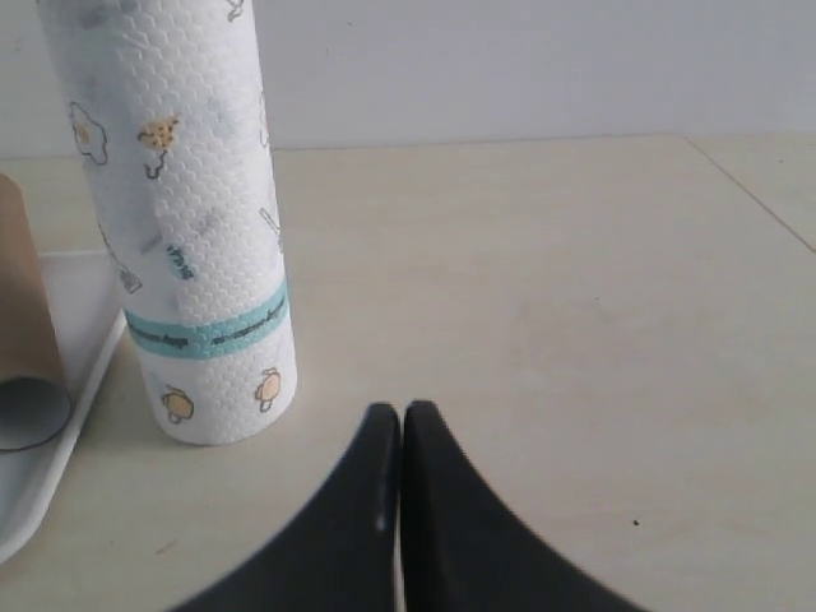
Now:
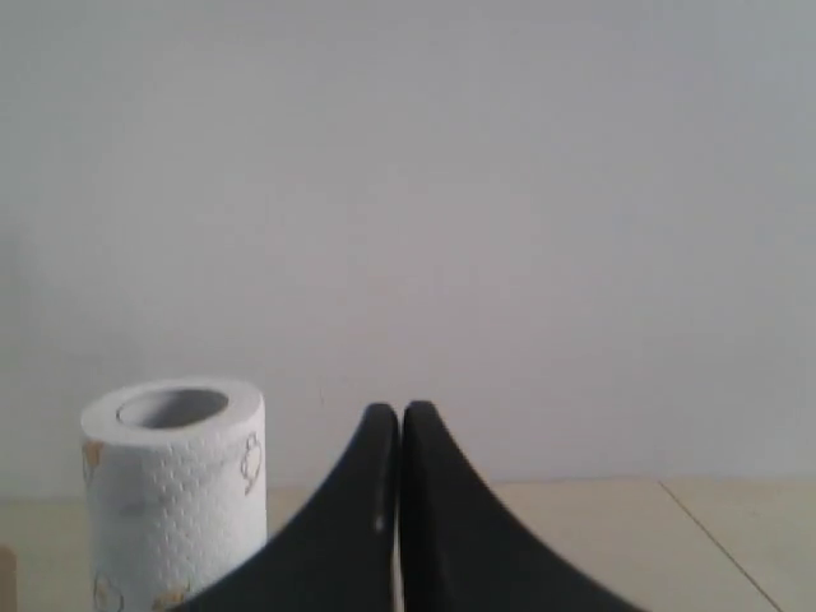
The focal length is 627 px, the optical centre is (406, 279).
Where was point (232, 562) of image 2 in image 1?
[226, 110]
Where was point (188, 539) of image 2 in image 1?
[168, 71]
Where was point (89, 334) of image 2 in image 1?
out of view
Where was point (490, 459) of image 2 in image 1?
[507, 123]
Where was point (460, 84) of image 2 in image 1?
out of view
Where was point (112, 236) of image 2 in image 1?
out of view
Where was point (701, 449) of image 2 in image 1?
[735, 108]
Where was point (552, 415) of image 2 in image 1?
[578, 70]
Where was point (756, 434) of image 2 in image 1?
[798, 90]
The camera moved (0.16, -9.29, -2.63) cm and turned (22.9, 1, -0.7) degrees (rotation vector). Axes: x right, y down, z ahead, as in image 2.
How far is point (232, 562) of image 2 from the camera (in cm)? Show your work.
Same point in image 1: (226, 110)
Lens distortion: small
Corrected for the turn = (226, 110) rotated by (-22.9, -1, 0.7) degrees = (219, 363)
Shift in y = 363 - 562 = -199 px
Pixels from centre = 363 - 279 = 84 px
Depth = (focal length * move down - pixels from centre * move ahead) / shift = (627 * (-9.29) - 84 * (-2.63)) / (-199) = (-5824.83 - (-220.92)) / (-199) = -5603.91 / (-199) = 28.2 cm
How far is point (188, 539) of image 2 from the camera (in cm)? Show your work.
Same point in image 1: (168, 71)
Lens distortion: small
Corrected for the turn = (168, 71) rotated by (-22.9, -1, 0.7) degrees = (168, 326)
Shift in y = 326 - 539 = -213 px
Pixels from centre = 326 - 279 = 47 px
Depth = (focal length * move down - pixels from centre * move ahead) / shift = (627 * (-9.29) - 47 * (-2.63)) / (-213) = (-5824.83 - (-123.61)) / (-213) = -5701.22 / (-213) = 26.8 cm
